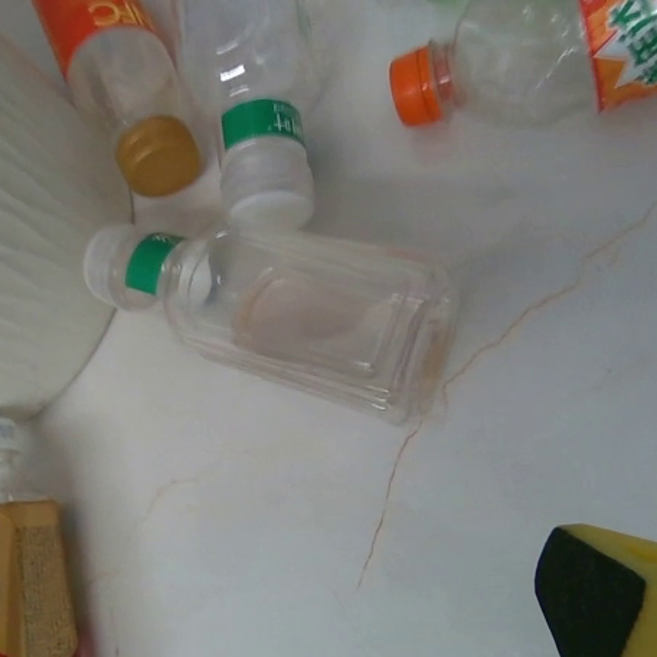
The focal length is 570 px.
Is the axis the gripper points along more than 2 in away from the white cap @ x=267, y=179?
a: No b: Yes

a: No

Does the distance from the fingertips to the green label @ x=254, y=118, in a straight line, come to more than 10 in?
a: No b: Yes

a: No

